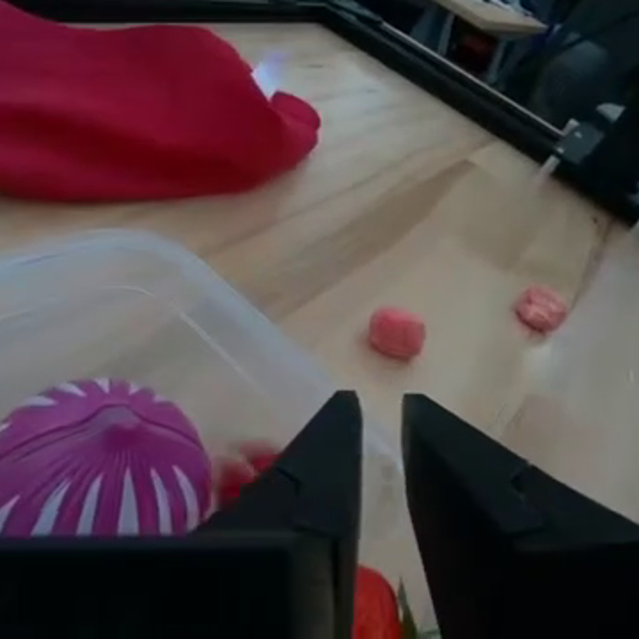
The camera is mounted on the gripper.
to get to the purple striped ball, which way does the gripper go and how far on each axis Left by 63 mm / down by 19 mm / forward by 14 mm.
